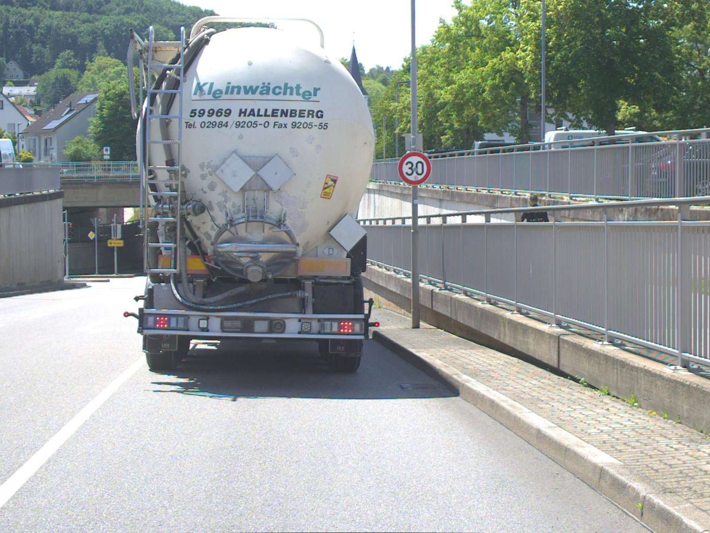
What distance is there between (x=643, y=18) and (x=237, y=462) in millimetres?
31153

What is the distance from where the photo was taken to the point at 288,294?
1590 centimetres

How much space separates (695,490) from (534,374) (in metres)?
7.92

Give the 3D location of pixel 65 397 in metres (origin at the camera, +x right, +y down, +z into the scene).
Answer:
(-2.78, 1.25, 14.56)

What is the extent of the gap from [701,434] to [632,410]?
1.69 m

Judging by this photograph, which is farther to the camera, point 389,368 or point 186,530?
point 389,368

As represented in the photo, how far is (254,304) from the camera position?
15394mm

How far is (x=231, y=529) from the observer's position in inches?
313

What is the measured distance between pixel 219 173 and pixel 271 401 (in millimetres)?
2357

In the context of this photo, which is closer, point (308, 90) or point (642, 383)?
point (642, 383)

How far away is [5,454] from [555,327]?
7898mm

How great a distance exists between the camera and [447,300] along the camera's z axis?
2602 cm

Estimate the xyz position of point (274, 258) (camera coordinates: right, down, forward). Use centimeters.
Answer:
(-81, -8, 1522)

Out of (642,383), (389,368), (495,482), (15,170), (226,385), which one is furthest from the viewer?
(15,170)

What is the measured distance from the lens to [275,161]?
15232 mm

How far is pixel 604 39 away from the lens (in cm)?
3858

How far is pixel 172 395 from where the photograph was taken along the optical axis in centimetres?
1508

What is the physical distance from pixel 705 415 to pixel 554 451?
108 cm

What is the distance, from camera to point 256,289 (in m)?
15.6

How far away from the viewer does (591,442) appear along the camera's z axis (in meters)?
10.4

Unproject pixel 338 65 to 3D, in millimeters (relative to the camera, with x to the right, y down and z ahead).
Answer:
(-165, -2051, 15641)

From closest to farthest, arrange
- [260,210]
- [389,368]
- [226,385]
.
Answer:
[260,210] < [226,385] < [389,368]

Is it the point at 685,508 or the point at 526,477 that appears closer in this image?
the point at 685,508
